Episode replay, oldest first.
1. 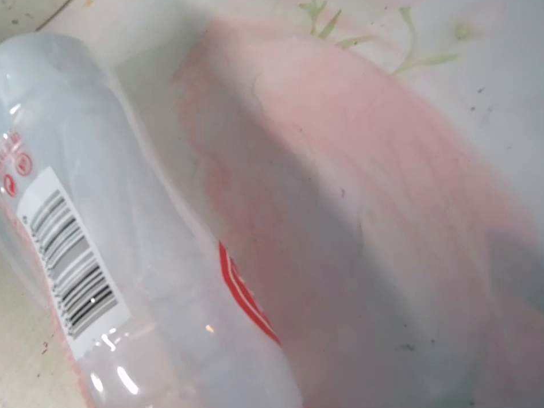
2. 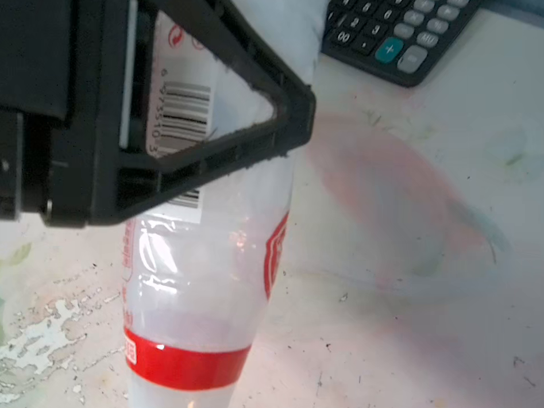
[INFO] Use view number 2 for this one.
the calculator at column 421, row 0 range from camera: 410 mm
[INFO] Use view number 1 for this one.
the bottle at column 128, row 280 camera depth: 86 mm
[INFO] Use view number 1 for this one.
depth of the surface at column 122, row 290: 86 mm
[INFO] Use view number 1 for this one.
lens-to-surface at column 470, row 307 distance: 123 mm
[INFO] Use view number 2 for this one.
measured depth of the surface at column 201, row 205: 122 mm
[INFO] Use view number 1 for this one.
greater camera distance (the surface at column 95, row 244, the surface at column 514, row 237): the surface at column 514, row 237
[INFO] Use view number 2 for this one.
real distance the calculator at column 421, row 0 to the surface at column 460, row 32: 45 mm
